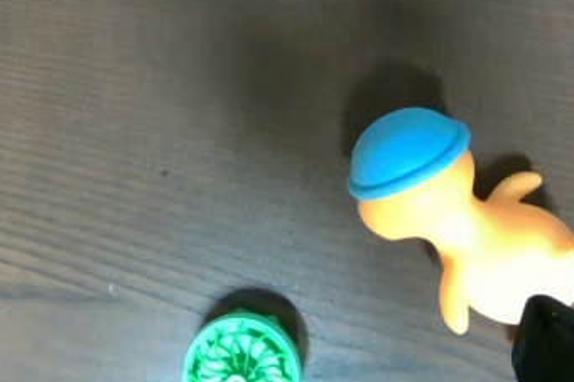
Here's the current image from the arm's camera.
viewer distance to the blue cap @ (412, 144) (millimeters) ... 213
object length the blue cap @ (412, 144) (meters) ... 0.05
